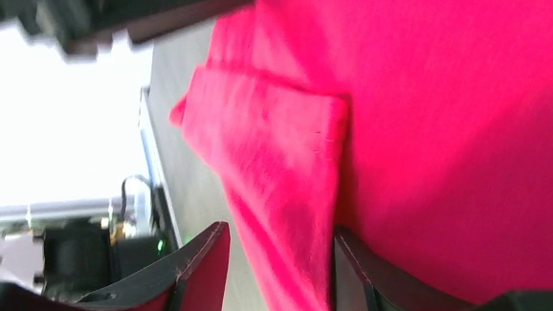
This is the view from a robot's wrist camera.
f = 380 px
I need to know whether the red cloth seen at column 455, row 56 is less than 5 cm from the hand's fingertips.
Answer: No
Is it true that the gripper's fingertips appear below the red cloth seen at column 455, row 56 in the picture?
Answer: Yes
